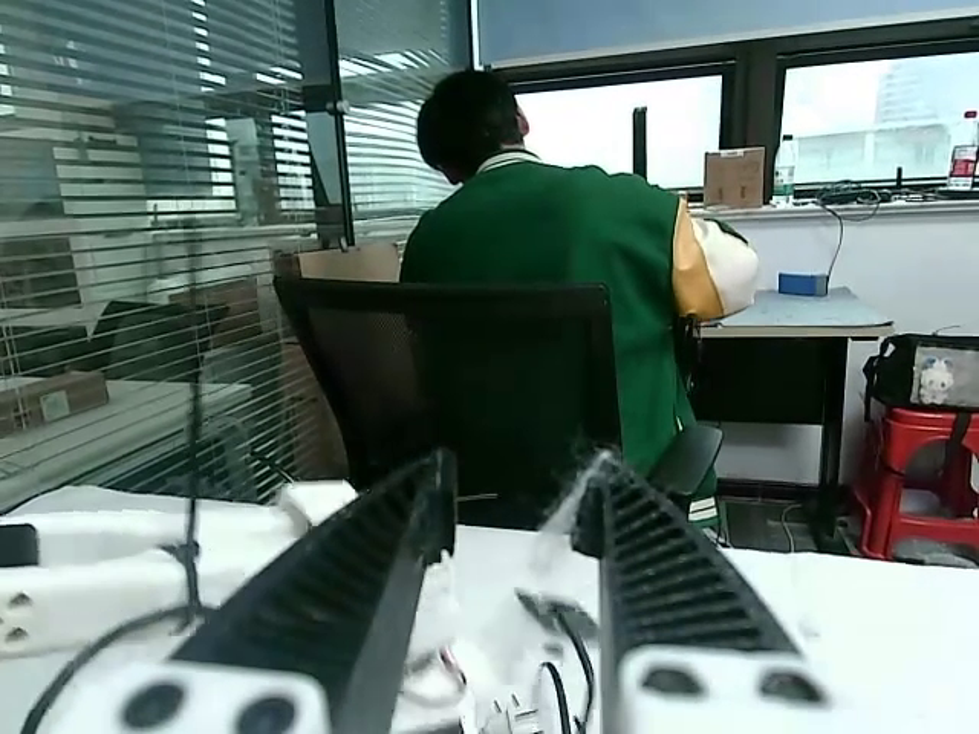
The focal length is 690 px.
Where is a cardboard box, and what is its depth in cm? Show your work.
Pixel: (731, 172)
Opposite edges: (734, 150), (734, 207)
Size in the image = 207 − 150 = 57 px
Actual size ≈ 15.3 cm
Depth = focal length × actual size / size in the image = 690 × 15.3 / 57 = 185.2 cm
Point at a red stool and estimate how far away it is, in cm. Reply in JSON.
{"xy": [895, 436], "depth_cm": 137.4}
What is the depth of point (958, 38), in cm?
179.4
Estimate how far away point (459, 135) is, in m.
1.065
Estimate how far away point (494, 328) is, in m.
0.772
